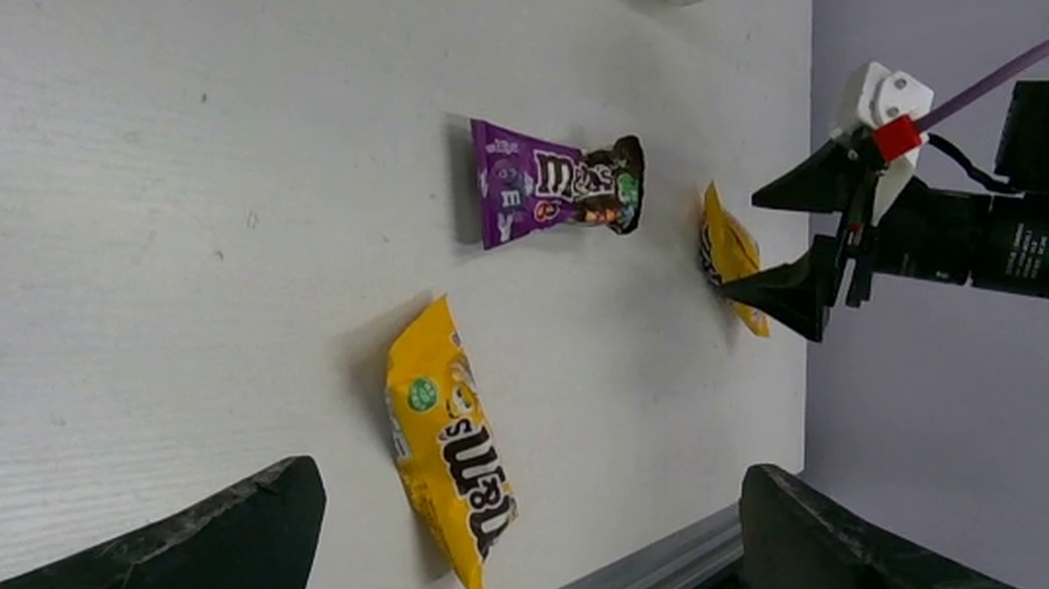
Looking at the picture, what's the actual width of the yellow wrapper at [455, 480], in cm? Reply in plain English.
The width of the yellow wrapper at [455, 480] is 4.4cm.
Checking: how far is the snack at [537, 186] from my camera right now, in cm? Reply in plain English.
The distance from the camera to the snack at [537, 186] is 38.9cm.
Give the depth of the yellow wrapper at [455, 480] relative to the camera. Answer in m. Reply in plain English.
The yellow wrapper at [455, 480] is at a depth of 0.365m.
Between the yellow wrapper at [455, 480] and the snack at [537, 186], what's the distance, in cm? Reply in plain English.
The snack at [537, 186] lies at a distance from the yellow wrapper at [455, 480] of about 15.3cm.
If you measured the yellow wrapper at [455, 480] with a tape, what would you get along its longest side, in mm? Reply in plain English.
The longest side of the yellow wrapper at [455, 480] is approximately 119mm.
